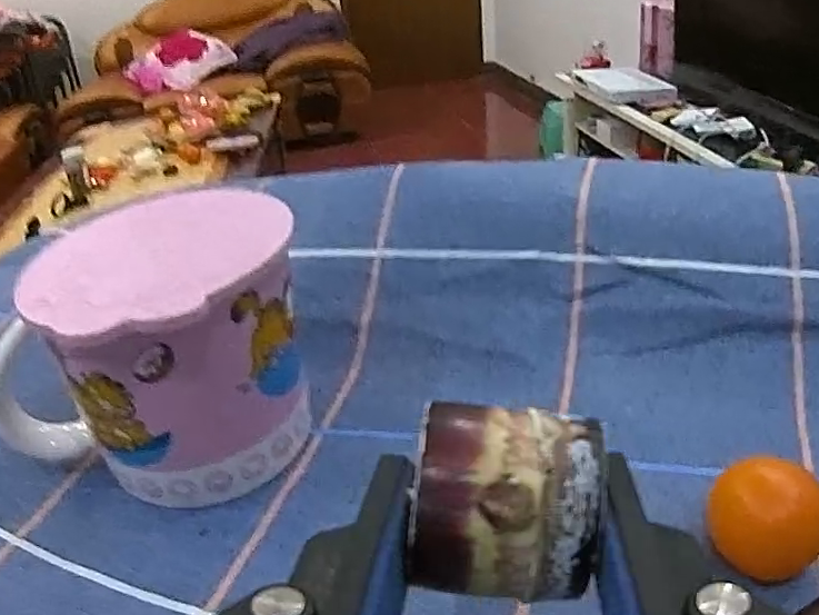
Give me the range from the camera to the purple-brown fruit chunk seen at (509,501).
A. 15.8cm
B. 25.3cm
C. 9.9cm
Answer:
C
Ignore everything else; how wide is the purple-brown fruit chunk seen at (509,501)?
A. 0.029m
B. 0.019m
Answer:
A
